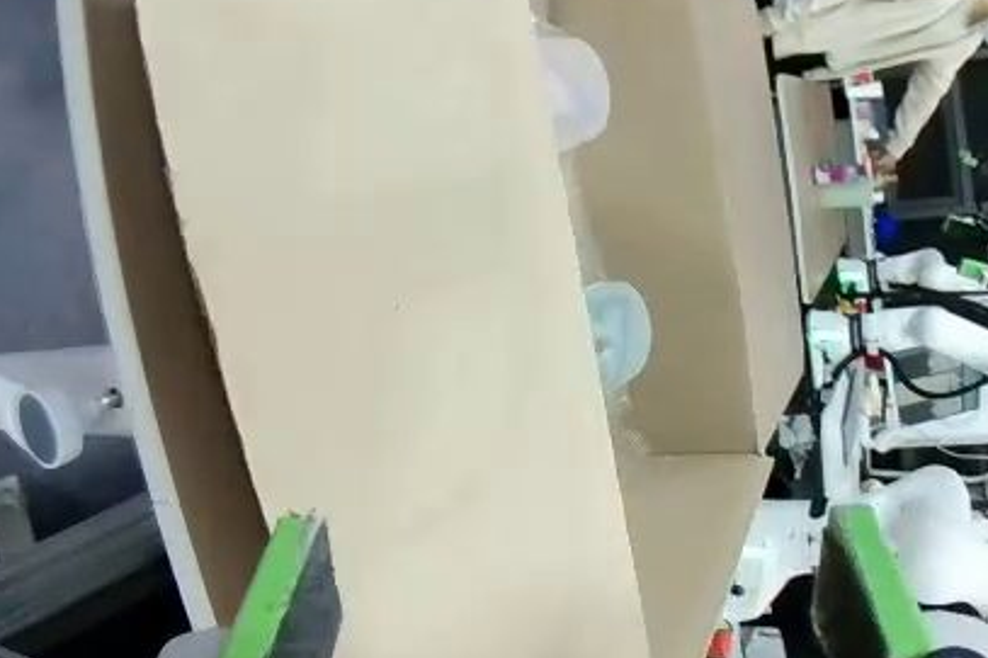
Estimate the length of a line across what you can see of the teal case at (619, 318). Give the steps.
True size ≈ 6.0 cm
Edge pixels: (613, 281), (630, 384)
Size in pixels = √((630 - 613)² + (384 - 281)²) = 104 px
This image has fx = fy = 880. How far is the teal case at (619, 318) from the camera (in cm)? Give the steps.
Distance = focal length × true size / size in pixels = 880 × 6.0 / 104 = 50.8 cm
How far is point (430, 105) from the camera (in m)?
0.25
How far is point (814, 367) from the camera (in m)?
2.41
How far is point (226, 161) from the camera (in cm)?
20.5
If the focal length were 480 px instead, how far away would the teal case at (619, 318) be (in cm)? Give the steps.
Distance = focal length × true size / size in pixels = 480 × 6.0 / 104 = 27.7 cm
